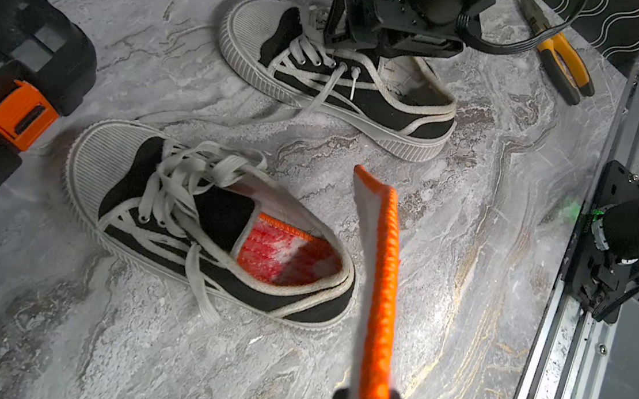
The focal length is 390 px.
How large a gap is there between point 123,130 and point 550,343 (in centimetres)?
44.6

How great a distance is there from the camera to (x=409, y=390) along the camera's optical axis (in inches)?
13.61

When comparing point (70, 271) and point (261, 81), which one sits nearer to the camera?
point (70, 271)

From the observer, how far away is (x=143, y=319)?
321 mm

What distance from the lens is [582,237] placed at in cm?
42.9

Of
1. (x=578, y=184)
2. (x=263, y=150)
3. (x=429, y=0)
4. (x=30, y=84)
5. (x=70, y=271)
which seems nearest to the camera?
(x=429, y=0)

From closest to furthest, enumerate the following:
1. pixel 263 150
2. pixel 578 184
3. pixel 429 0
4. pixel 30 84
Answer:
pixel 429 0 < pixel 30 84 < pixel 263 150 < pixel 578 184

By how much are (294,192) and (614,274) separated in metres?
0.375

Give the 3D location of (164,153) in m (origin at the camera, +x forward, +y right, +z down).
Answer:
(0.312, -0.115, -0.033)

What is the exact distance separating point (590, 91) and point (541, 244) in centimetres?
23.7

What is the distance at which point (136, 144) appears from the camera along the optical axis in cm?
31.9

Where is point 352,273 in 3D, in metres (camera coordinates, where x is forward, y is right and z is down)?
(0.291, 0.026, 0.052)

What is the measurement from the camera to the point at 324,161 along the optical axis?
15.29 inches

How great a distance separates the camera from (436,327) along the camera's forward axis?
0.366 meters

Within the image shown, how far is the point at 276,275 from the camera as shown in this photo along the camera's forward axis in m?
0.301

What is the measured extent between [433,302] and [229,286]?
0.659 feet

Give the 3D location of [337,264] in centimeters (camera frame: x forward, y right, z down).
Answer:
(30.1, 1.6, 4.7)

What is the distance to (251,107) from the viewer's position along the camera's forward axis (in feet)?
1.276

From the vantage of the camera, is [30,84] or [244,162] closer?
[244,162]

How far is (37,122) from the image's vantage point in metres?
0.312

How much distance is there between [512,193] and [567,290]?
12.0 centimetres

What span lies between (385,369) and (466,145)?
0.398m

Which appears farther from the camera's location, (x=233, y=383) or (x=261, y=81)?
(x=261, y=81)
